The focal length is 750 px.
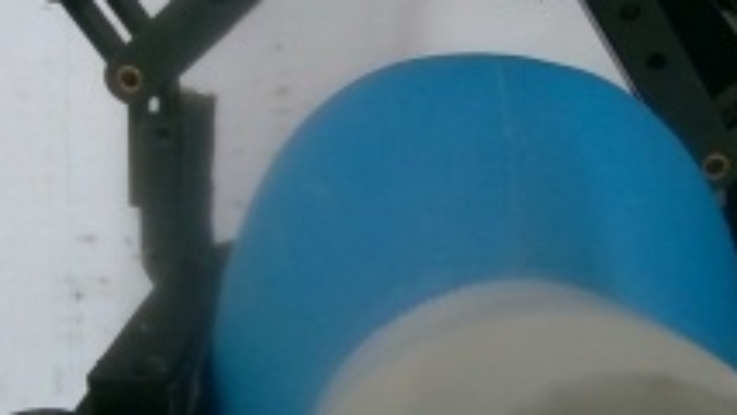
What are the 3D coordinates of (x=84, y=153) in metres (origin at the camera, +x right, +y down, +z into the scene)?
(-0.153, -0.029, 0.407)

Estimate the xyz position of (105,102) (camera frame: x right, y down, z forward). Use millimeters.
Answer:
(-140, -56, 405)

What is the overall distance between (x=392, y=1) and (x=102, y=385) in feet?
1.13

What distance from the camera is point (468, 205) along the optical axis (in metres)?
0.07

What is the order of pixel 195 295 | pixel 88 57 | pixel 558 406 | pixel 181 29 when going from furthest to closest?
1. pixel 88 57
2. pixel 181 29
3. pixel 195 295
4. pixel 558 406

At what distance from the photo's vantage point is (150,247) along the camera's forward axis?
0.509 feet

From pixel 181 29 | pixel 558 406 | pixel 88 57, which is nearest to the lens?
pixel 558 406

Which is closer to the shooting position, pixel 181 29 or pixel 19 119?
pixel 181 29

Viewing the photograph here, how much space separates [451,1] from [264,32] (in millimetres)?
98

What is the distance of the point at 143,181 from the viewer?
0.494 feet

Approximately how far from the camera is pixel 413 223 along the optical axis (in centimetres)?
7.3

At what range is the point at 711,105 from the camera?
0.14 meters

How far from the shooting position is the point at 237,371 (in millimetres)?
78

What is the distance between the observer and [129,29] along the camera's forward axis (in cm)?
14.8

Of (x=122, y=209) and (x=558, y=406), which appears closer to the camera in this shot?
(x=558, y=406)

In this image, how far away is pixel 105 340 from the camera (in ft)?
1.34

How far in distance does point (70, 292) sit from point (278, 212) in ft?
1.20

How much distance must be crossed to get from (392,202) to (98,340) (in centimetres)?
37.5

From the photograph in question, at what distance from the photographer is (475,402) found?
0.171 ft

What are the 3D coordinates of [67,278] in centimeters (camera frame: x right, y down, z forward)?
(-16.4, 3.9, 41.0)

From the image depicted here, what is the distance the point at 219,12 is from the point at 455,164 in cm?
7.4

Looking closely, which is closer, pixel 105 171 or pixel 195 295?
pixel 195 295

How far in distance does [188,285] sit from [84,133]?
34.2 centimetres
